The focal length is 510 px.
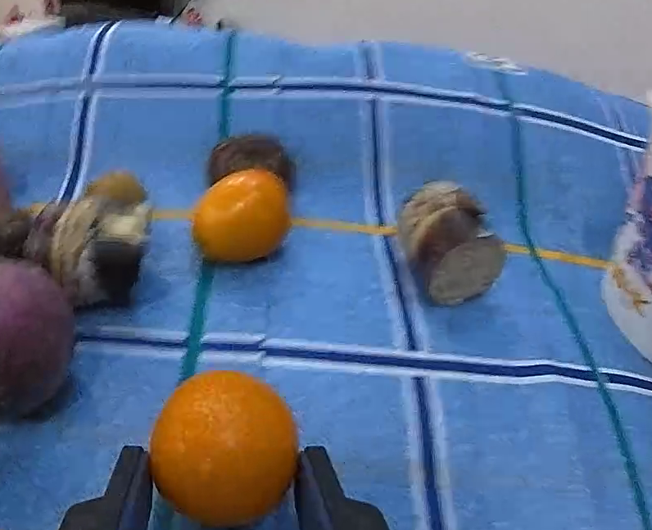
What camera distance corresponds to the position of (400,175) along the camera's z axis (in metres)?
0.250

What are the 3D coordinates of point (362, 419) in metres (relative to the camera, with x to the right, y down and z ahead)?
(0.012, 0.047, 0.153)

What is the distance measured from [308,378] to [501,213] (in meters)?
0.146

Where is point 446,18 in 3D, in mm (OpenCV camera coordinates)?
(317, -599, 1104)

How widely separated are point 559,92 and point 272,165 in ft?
0.594

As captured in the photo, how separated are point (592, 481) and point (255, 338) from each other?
0.128 meters

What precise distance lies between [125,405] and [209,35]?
0.215 metres

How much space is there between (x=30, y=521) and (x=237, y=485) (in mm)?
67

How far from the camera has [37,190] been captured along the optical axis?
0.232 metres

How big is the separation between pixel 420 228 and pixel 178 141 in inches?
5.21

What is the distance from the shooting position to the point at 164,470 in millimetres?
103

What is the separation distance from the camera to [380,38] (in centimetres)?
124.3

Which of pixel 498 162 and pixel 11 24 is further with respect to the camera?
pixel 11 24

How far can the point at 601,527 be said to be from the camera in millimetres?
126

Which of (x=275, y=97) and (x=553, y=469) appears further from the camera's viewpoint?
(x=275, y=97)

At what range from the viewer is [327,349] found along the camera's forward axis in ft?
0.569

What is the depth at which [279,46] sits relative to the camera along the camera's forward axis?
0.263 meters

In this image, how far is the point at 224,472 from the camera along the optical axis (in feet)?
0.332

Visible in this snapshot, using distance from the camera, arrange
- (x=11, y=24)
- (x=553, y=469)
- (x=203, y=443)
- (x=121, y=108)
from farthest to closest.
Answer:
(x=11, y=24), (x=121, y=108), (x=553, y=469), (x=203, y=443)

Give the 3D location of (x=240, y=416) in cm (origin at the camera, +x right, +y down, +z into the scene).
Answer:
(-1.9, 3.4, 10.8)

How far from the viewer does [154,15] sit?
1494 mm

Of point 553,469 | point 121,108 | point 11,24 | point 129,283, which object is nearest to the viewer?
point 553,469

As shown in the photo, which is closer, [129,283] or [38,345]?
[38,345]
